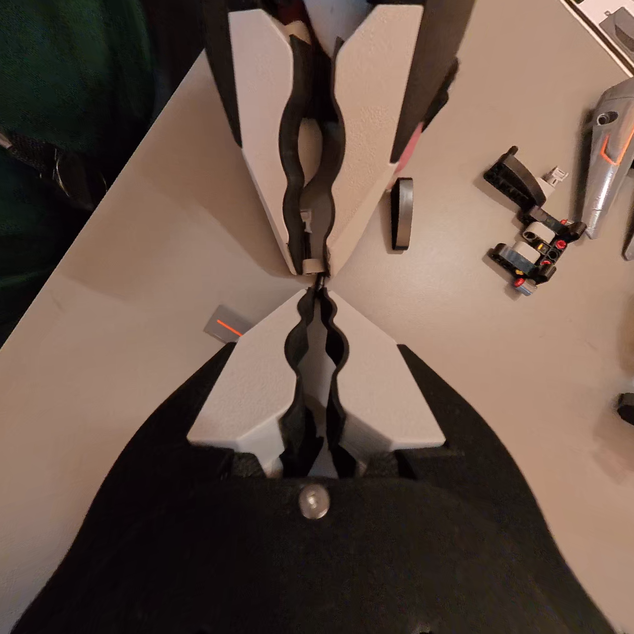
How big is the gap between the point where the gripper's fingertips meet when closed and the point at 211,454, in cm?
10.6

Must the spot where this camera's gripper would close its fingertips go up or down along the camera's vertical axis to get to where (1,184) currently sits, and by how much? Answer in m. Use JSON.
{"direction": "up", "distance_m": 0.049}

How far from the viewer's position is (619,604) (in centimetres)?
14.5

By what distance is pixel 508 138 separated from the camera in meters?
0.17

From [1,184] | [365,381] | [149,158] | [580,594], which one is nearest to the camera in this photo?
[580,594]

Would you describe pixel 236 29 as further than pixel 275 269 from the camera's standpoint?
No

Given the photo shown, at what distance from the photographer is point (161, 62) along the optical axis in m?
0.18

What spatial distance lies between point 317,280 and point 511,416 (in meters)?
0.14

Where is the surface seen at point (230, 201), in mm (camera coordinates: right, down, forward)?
(-52, -69, 159)

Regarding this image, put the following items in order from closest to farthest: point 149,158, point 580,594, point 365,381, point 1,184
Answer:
point 580,594, point 365,381, point 1,184, point 149,158

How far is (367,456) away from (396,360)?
0.03m

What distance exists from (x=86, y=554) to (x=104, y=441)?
12.3cm

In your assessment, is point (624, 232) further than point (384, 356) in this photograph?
Yes

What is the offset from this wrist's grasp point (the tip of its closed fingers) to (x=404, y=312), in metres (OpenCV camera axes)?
(0.051, 0.012, 0.005)

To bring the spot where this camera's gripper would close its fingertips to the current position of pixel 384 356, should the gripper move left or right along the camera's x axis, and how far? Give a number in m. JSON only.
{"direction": "right", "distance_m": 0.022}

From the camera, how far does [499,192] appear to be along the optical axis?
6.62 inches

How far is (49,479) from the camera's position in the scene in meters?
0.14

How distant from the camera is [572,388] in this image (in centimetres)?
15.7

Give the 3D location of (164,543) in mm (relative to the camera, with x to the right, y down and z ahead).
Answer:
(-25, 37, 44)

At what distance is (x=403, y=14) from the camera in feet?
0.26

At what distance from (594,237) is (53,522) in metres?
0.34

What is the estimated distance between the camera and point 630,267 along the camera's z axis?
167mm

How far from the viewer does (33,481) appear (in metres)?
0.14

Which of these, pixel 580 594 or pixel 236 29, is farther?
pixel 236 29

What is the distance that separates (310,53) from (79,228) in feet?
0.54

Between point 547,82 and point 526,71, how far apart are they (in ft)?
0.05

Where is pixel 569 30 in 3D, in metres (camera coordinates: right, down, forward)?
(0.173, -0.196, 0.182)
